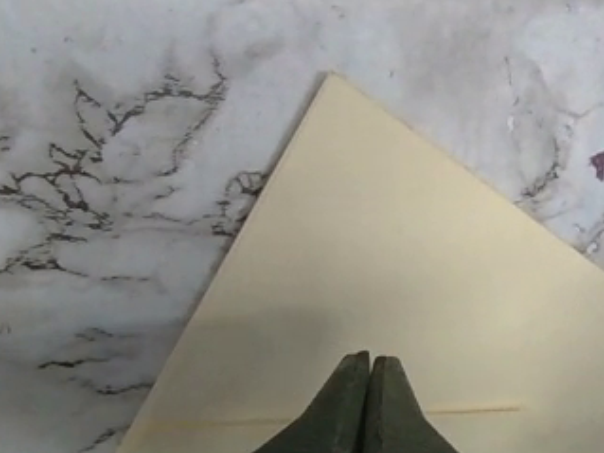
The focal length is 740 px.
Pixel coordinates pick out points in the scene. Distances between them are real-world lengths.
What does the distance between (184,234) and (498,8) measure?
9.9 cm

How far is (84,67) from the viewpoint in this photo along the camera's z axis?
15.5 centimetres

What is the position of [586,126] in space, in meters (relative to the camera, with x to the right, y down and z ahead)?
(0.084, -0.030, 0.214)

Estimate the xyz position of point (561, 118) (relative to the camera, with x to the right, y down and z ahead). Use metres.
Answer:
(0.075, -0.031, 0.209)

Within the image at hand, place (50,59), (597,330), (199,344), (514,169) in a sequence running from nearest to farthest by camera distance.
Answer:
1. (50,59)
2. (199,344)
3. (514,169)
4. (597,330)

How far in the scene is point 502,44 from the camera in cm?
19.5

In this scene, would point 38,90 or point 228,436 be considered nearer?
point 38,90

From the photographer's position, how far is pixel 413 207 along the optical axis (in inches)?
7.66

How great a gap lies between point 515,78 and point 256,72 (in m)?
0.074

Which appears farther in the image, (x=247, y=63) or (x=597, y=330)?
(x=597, y=330)

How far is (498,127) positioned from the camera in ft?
0.660

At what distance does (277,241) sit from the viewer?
18.0cm

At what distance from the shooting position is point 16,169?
0.505 feet

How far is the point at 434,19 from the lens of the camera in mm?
185

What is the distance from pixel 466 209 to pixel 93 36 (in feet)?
0.338

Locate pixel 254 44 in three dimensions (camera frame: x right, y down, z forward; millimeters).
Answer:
(-10, -39, 168)

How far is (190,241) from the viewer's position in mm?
172

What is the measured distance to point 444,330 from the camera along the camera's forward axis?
0.682 ft

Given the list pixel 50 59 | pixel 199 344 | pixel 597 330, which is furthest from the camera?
pixel 597 330

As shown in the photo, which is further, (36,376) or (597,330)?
(597,330)

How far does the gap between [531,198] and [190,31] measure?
0.107 metres

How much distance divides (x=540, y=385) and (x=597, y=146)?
0.078m
